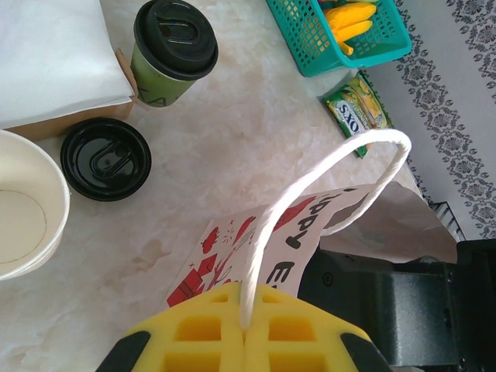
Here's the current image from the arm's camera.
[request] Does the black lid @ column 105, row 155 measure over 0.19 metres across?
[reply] no
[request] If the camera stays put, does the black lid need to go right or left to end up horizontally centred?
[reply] right
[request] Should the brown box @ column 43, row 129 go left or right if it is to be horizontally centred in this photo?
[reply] right
